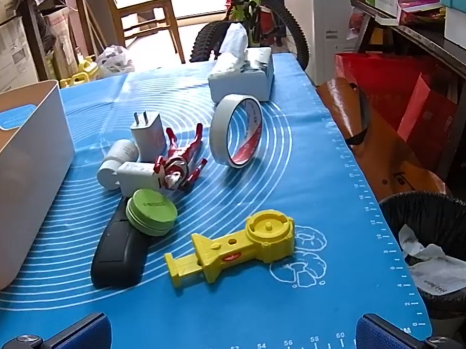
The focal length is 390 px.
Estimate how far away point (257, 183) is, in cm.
42.2
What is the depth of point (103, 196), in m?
0.437
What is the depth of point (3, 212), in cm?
31.7
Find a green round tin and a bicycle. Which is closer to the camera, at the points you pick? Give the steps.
Green round tin: pixel (152, 211), depth ≈ 35.5 cm
Bicycle: pixel (246, 7), depth ≈ 110.1 cm
Depths: 35.5 < 110.1
Answer: green round tin
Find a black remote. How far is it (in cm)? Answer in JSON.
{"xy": [118, 251], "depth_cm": 33.5}
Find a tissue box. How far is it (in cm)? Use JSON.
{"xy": [241, 79], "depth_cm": 55.2}
